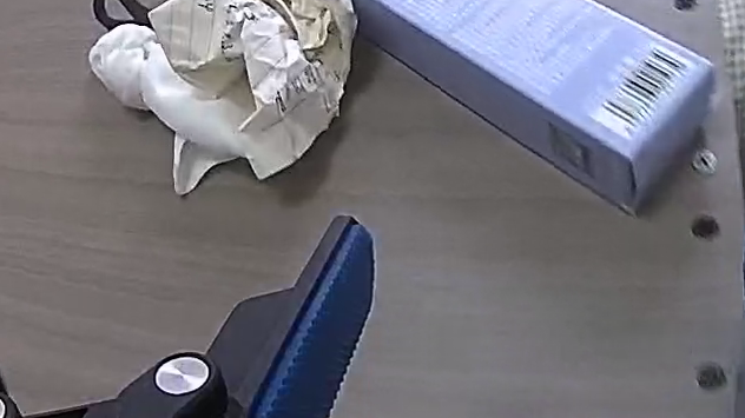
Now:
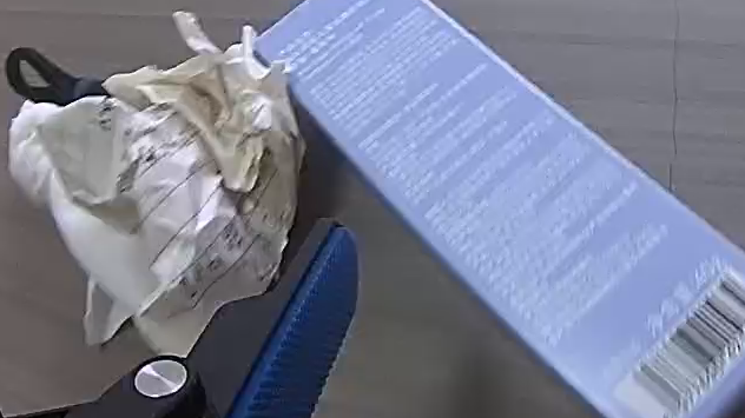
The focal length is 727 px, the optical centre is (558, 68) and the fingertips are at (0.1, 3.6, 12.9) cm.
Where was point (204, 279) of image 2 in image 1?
[292, 99]
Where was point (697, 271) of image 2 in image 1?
[637, 48]
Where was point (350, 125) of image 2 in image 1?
out of view
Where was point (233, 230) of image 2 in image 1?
[310, 71]
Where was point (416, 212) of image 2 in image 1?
[447, 35]
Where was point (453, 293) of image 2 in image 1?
[468, 112]
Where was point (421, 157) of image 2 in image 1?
[447, 6]
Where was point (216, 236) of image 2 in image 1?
[299, 72]
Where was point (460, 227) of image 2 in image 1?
[479, 40]
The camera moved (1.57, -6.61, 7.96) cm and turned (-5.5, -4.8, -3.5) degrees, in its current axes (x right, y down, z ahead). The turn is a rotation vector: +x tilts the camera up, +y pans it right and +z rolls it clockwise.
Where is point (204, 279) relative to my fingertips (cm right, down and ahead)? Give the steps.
Match in image 1: (292, 99)
Lens distortion: too large to triangulate
Depth ≈ 15.0 cm
Right of the camera ≈ -8.3 cm
Down from the camera ≈ 4.9 cm
From the fingertips = (right, down, depth) - fingertips = (-8.3, 4.9, 15.0) - (0.1, 3.6, 12.9) = (-8.4, 1.3, 2.1) cm
Between the fingers? no
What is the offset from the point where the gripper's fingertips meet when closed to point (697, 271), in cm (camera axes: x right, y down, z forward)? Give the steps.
Match in image 1: (637, 48)
Lens distortion: small
Corrected for the turn = (637, 48) rotated by (5.5, 4.8, 3.5) degrees = (703, -16)
Shift in y = -16 - 271 = -287 px
Pixels from centre = -16 - 68 = -84 px
Depth = (focal length × move down - pixels from centre × move ahead) / shift = (727 × (-6.61) - (-84) × 7.96) / (-287) = (-4805.47 - (-668.64)) / (-287) = -4136.83 / (-287) = 14.4 cm
Right of the camera ≈ 2.9 cm
Down from the camera ≈ 4.2 cm
From the fingertips = (right, down, depth) - fingertips = (2.9, 4.2, 14.4) - (0.1, 3.6, 12.9) = (2.8, 0.6, 1.5) cm
Between the fingers? maybe
